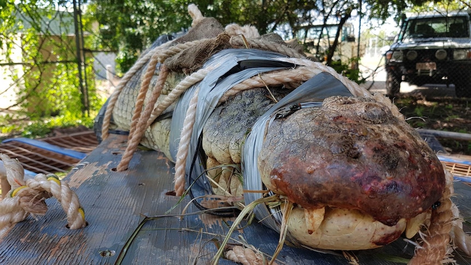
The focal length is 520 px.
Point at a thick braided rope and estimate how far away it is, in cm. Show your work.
Pixel: (346, 83)
Endpoints: (280, 58), (403, 116)
Size in the image = √((403 − 280)² + (116 − 58)²) = 136 px
Real size ≈ 33.5 cm
Depth = focal length × real size / size in the image = 520 × 33.5 / 136 = 128.1 cm
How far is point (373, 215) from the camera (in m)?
0.982
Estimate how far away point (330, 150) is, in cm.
100.1
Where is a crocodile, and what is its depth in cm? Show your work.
Pixel: (294, 141)
Endpoints: (133, 73), (449, 212)
Size in the image = √((449 − 133)² + (212 − 73)²) = 345 px
Real size ≈ 70.5 cm
Depth = focal length × real size / size in the image = 520 × 70.5 / 345 = 106.3 cm
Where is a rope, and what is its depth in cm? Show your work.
Pixel: (184, 145)
Endpoints: (176, 194), (196, 89)
Size in the image = √((196 − 176)² + (194 − 89)²) = 107 px
Real size ≈ 30.1 cm
Depth = focal length × real size / size in the image = 520 × 30.1 / 107 = 146.3 cm
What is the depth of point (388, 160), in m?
0.979
